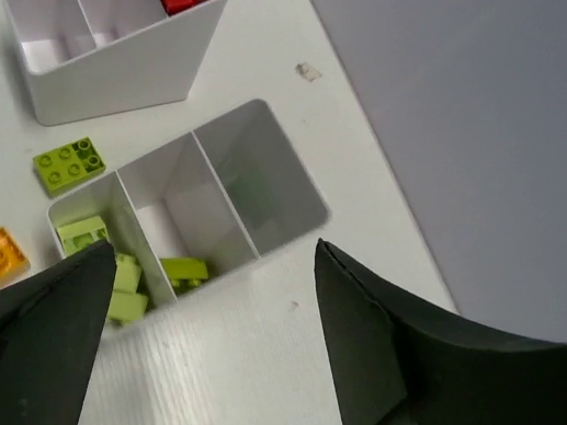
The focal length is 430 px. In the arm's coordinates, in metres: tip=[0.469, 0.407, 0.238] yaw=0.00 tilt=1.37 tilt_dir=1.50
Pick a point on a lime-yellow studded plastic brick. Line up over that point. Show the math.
Lime-yellow studded plastic brick: pixel (70, 164)
Where the gripper would land: (152, 321)
Gap right in the picture ~ -0.067 m
Gap up in the picture ~ 0.128 m
Picture right, in the arm's axes = (cos(yaw), sin(yaw)) = (cos(0.00), sin(0.00)) = (1.000, 0.000)
Picture up, in the arm's axes = (-sin(yaw), cos(yaw)) = (0.000, 1.000)
Move = gap right * picture right + gap up * picture up = -0.067 * (1.000, 0.000) + 0.128 * (0.000, 1.000) = (-0.067, 0.128) m
Target = tip + move = (0.469, 0.407) + (-0.067, 0.128) = (0.402, 0.535) m
Length of the move = sqrt((-0.067)**2 + 0.128**2) = 0.144 m
Lined up before moving (within 0.02 m)? 0.144 >= 0.02, so no
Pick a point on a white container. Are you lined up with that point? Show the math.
White container: pixel (102, 49)
Where the gripper would land: (152, 321)
Gap right in the picture ~ -0.056 m
Gap up in the picture ~ 0.184 m
Picture right, in the arm's axes = (cos(yaw), sin(yaw)) = (cos(0.00), sin(0.00)) = (1.000, 0.000)
Picture up, in the arm's axes = (-sin(yaw), cos(yaw)) = (0.000, 1.000)
Move = gap right * picture right + gap up * picture up = -0.056 * (1.000, 0.000) + 0.184 * (0.000, 1.000) = (-0.056, 0.184) m
Target = tip + move = (0.469, 0.407) + (-0.056, 0.184) = (0.413, 0.591) m
Length of the move = sqrt((-0.056)**2 + 0.184**2) = 0.192 m
Lined up (within 0.02 m)? 0.192 >= 0.02, so no
